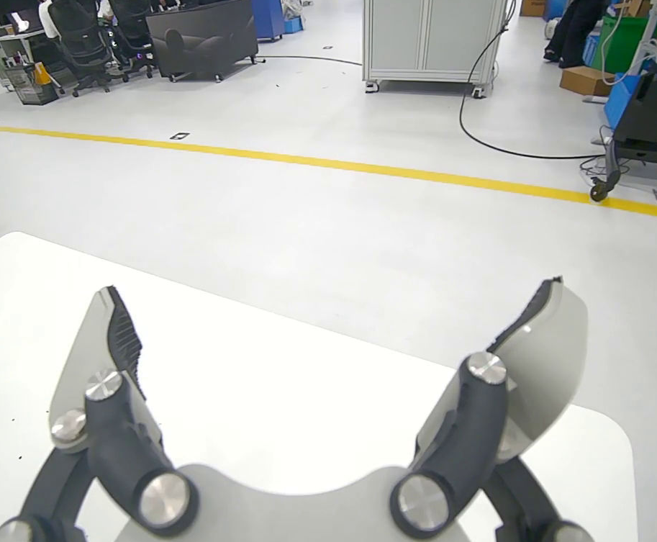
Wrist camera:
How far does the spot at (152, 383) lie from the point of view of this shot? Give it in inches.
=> 15.3 in
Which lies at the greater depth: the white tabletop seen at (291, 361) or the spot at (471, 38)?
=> The spot at (471, 38)
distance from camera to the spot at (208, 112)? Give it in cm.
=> 257.7 cm
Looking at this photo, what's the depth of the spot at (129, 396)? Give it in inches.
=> 2.9 in
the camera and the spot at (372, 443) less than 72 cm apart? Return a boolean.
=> True
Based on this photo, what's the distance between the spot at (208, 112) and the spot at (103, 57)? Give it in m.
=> 1.466 m
